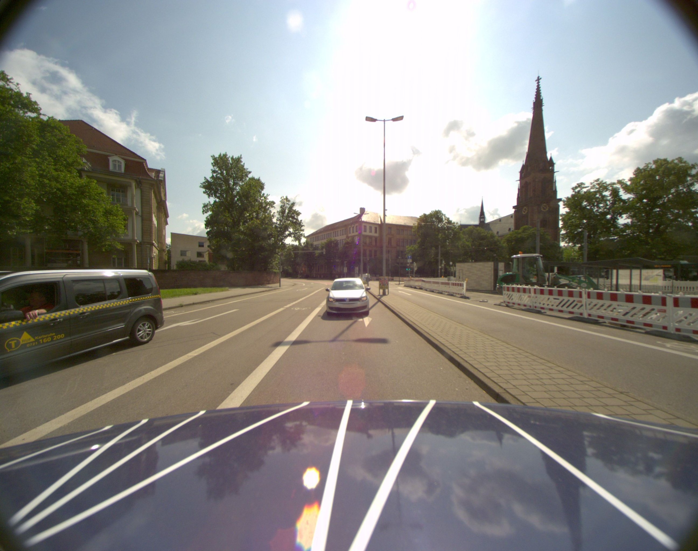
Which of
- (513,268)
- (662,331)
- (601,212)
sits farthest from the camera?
(601,212)

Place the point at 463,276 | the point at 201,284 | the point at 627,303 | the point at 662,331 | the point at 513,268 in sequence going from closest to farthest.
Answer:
the point at 662,331, the point at 627,303, the point at 513,268, the point at 463,276, the point at 201,284

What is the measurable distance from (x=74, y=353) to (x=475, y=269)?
2689cm

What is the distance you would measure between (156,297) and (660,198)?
67.2 meters

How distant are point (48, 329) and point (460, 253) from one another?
73632mm

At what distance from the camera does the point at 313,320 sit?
9388mm

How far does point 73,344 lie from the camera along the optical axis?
4.44 metres

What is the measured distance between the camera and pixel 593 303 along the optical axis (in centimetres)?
799

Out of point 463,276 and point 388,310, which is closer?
point 388,310

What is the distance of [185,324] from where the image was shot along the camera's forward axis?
900 centimetres

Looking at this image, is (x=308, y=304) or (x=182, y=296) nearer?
(x=308, y=304)

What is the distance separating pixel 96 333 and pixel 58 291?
3.22 feet

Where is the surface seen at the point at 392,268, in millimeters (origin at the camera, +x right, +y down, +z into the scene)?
(12620, -2788, 73118)

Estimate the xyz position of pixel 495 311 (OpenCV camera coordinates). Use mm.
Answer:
(6635, 1543, 11201)

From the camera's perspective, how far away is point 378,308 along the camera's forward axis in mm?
12192

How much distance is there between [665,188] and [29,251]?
86566mm

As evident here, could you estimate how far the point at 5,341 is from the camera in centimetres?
358

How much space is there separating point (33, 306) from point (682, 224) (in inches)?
2713

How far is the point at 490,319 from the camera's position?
9.21 m

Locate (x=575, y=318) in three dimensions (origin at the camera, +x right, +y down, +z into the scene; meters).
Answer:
(7.97, 1.43, 8.66)

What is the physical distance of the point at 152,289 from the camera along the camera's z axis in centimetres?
625

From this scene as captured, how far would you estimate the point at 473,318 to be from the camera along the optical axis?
9279 millimetres

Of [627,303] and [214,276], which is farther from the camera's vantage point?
[214,276]
